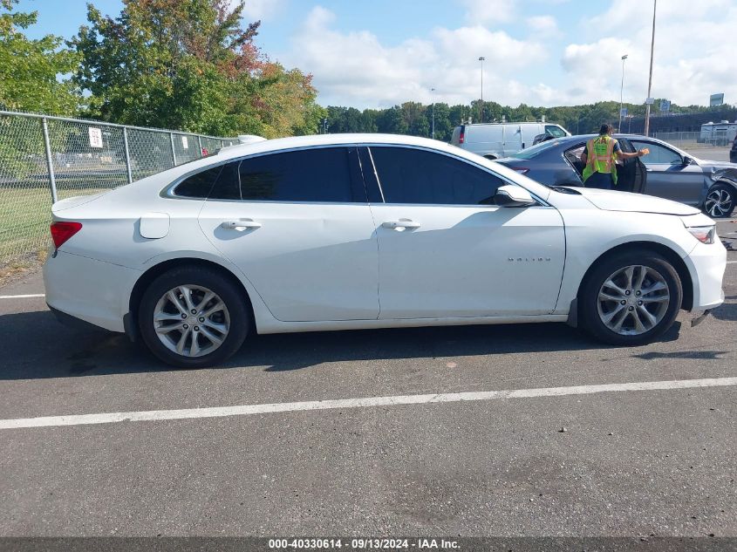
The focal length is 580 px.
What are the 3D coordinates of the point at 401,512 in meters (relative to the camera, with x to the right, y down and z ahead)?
(0.14, 1.03, 2.55)

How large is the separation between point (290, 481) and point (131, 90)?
24.5 metres

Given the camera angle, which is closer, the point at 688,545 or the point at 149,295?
the point at 688,545

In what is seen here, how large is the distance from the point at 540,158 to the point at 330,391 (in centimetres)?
657

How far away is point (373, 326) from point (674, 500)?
7.49ft

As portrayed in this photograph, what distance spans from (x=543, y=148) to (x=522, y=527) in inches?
311

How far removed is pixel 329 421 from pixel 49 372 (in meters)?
2.25

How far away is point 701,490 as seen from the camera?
2646 mm

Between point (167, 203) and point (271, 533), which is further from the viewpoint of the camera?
point (167, 203)

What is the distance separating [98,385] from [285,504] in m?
2.03

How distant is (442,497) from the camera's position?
8.69 feet

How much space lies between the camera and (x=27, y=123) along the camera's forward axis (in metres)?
8.23

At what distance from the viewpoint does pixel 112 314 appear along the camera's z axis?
4094mm

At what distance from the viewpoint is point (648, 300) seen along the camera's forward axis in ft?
14.5

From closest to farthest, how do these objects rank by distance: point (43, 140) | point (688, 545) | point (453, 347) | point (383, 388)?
point (688, 545) → point (383, 388) → point (453, 347) → point (43, 140)

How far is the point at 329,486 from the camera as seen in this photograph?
275cm

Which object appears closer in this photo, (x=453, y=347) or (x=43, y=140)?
(x=453, y=347)

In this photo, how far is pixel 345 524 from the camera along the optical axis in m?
2.47

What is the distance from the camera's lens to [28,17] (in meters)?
18.4

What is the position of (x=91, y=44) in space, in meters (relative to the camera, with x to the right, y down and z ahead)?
(-12.43, -10.40, 26.17)

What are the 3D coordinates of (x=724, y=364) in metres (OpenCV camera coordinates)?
(2.50, 0.62, 4.11)

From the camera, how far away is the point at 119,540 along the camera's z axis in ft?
7.84

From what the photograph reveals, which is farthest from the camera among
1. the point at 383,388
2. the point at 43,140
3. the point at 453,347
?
the point at 43,140
